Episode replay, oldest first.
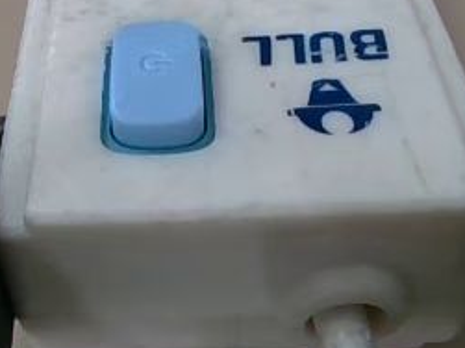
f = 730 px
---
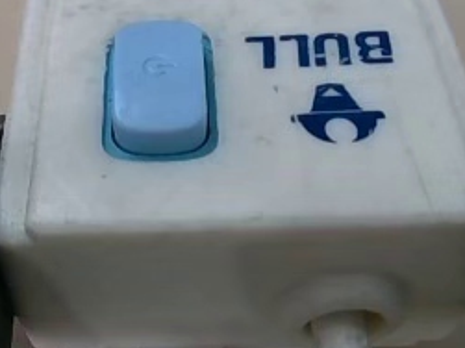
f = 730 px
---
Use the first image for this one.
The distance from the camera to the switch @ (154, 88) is 8 centimeters.
